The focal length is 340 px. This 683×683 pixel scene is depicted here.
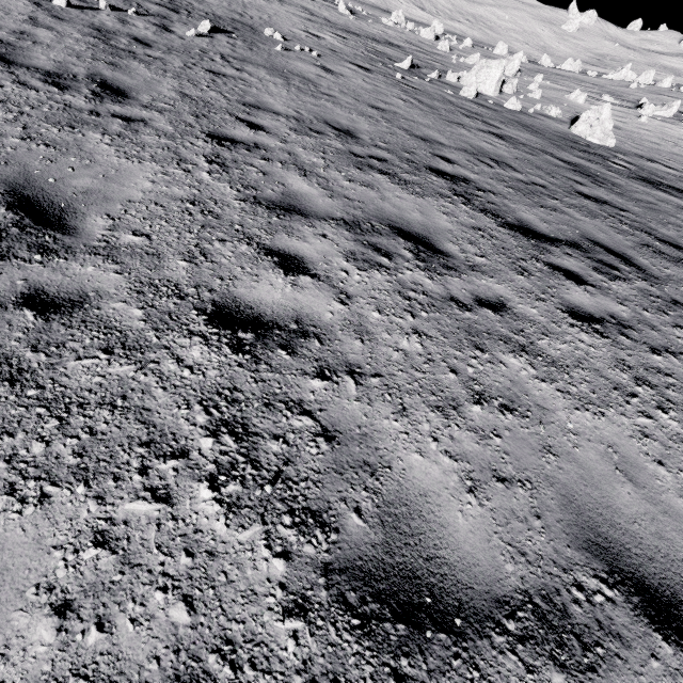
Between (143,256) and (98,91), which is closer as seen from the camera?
(143,256)

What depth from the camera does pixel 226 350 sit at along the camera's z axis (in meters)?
2.62

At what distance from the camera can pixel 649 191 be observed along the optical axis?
33.2 ft

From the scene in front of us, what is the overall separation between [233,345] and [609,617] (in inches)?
115

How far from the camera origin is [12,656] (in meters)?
1.35

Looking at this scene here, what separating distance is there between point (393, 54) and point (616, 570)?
929 inches

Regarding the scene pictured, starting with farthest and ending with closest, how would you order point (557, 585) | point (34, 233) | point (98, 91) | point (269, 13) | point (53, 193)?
point (269, 13) → point (98, 91) → point (53, 193) → point (34, 233) → point (557, 585)

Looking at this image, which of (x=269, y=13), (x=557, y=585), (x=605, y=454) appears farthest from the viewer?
(x=269, y=13)

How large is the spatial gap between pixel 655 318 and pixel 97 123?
322 inches

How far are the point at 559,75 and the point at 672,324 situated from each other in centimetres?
3610

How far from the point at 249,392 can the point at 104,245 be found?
206 centimetres

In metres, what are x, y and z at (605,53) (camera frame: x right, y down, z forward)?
(54.19, -59.01, 70.06)

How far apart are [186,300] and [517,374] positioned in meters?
3.04

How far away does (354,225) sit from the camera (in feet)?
14.6

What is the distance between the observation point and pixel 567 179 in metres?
8.83

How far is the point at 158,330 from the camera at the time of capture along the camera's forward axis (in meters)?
2.60

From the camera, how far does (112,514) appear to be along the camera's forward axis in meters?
1.74

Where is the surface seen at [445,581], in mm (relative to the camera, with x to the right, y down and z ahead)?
(574, 1322, 1885)

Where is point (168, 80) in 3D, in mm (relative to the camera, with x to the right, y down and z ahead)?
(-3444, -5181, 6781)

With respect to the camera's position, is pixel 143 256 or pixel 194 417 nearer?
pixel 194 417

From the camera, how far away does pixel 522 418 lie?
284 centimetres

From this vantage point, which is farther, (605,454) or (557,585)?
(605,454)

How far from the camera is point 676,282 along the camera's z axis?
18.9 feet
